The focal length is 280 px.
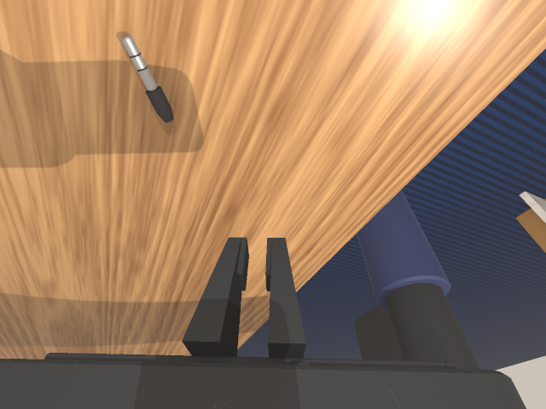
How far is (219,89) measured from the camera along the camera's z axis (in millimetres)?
179

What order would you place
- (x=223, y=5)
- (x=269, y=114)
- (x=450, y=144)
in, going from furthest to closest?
(x=450, y=144), (x=269, y=114), (x=223, y=5)

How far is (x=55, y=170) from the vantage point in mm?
224

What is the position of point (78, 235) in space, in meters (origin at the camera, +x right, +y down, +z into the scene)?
(-0.198, 0.032, 0.282)

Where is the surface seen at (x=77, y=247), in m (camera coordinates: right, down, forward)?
(-0.210, 0.046, 0.297)

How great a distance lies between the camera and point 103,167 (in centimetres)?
22.2

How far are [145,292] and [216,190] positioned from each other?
0.219m

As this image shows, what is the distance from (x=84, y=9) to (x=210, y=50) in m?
0.067

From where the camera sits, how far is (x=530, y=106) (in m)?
1.051

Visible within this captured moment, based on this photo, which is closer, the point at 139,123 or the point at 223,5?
the point at 223,5

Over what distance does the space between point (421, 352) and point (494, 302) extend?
2.656m

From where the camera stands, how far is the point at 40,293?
1.201 ft

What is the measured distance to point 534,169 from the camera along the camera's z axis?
1270mm

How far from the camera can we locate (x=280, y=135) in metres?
0.204

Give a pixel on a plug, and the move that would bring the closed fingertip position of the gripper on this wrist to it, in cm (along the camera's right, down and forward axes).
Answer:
(150, 83), offset (-6.8, -9.4, 4.1)

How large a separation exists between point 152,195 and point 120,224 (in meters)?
0.057

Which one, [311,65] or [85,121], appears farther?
[85,121]

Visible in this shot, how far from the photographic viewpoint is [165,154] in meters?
0.215
